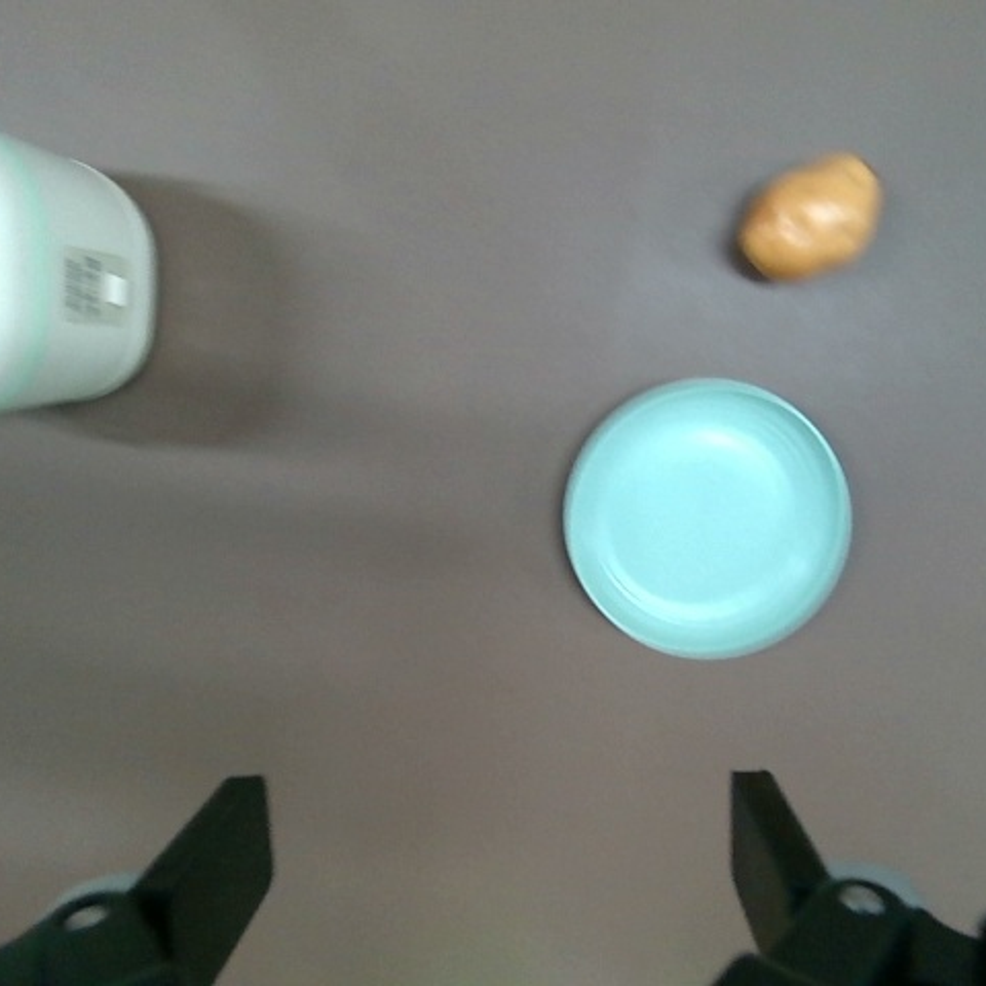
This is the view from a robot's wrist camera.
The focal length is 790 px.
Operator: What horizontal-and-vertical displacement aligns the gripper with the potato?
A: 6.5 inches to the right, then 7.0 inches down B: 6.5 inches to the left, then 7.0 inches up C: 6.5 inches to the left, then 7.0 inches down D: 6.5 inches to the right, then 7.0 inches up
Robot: D
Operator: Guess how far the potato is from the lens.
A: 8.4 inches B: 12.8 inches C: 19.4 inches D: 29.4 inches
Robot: C
